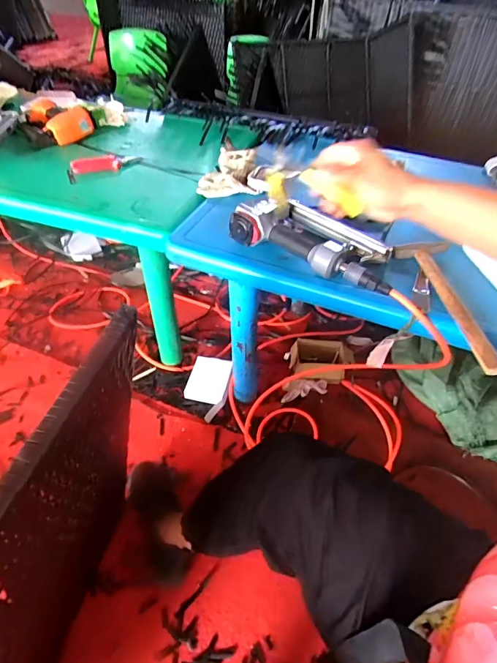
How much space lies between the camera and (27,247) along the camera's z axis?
1566 mm

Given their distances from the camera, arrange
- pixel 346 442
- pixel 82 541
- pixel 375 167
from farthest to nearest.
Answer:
pixel 346 442 > pixel 82 541 > pixel 375 167

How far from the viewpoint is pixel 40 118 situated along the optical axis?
1.11 meters

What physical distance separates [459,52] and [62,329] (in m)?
1.85

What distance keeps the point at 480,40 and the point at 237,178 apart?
151.9cm

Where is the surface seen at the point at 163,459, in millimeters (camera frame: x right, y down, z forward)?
(-200, 301, 972)

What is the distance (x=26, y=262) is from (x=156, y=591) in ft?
3.96

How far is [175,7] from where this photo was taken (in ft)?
6.78

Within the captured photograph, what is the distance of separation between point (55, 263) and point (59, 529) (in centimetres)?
100.9

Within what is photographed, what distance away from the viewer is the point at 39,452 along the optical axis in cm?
32.3

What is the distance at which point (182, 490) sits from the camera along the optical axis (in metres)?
0.90

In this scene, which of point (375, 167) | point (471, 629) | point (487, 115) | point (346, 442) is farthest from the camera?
point (487, 115)

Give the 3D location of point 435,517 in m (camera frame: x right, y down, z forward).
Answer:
(0.208, 0.207, 0.462)

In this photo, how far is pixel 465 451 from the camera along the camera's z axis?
0.96 meters

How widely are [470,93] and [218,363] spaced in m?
1.70

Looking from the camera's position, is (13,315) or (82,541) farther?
(13,315)

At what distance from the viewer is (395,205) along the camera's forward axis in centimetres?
42.0

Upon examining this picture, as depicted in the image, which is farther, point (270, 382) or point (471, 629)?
point (270, 382)

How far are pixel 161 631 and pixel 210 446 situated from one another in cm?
37.1

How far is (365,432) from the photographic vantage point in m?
1.03

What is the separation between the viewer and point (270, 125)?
1.04 m

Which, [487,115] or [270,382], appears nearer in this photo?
[270,382]

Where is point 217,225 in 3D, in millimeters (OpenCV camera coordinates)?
(-56, -190, 746)
